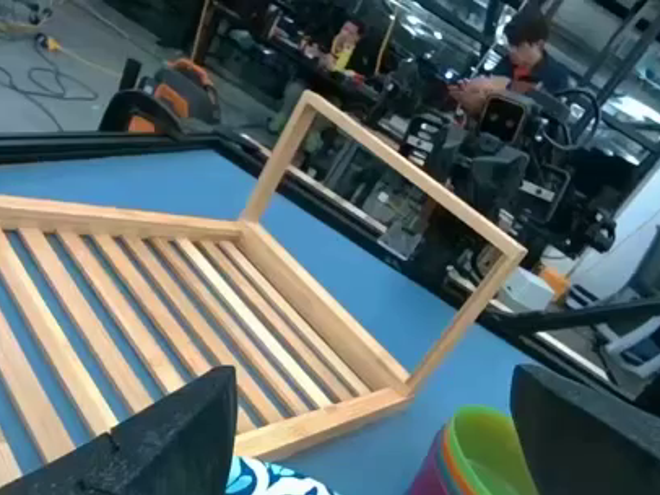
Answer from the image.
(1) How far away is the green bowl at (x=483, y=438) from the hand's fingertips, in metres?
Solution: 0.310 meters.
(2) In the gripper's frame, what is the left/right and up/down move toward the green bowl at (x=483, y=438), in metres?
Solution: Right: 0.104 meters and down: 0.176 meters.
